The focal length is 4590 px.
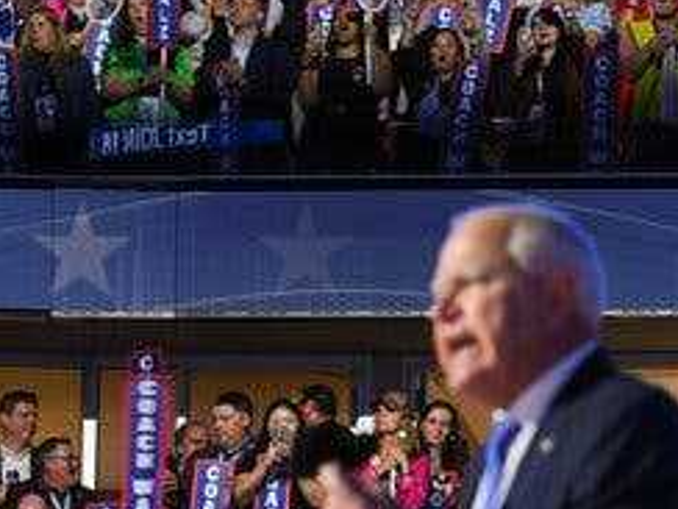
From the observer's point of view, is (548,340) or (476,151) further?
(476,151)

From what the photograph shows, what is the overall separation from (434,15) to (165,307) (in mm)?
2564

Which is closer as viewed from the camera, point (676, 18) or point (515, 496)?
point (515, 496)

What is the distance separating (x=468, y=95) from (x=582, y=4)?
821mm

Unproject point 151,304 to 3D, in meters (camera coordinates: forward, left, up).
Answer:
(26.34, 1.08, -0.29)

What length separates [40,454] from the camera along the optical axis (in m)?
22.4

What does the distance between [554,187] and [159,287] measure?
255 centimetres

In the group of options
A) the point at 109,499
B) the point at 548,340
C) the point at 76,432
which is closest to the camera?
the point at 548,340

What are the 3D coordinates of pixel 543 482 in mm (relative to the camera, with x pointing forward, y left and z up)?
(6373, -283, -316)

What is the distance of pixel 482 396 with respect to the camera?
639 centimetres

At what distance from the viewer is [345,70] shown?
24.9 metres

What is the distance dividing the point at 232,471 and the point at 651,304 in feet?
17.7

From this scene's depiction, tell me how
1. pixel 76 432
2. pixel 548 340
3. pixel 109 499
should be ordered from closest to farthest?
pixel 548 340 < pixel 109 499 < pixel 76 432

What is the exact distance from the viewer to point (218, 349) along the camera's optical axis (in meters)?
28.7

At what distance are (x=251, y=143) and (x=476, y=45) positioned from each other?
177cm

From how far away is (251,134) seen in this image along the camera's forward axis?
84.5 feet

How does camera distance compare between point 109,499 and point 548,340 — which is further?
point 109,499

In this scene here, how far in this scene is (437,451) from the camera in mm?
21431

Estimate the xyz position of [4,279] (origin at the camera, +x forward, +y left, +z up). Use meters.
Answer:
(26.72, 1.95, -0.15)

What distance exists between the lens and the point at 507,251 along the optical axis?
626cm

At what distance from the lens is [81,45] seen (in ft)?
82.7

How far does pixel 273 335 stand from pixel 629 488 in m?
22.3

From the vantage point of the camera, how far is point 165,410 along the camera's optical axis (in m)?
22.9
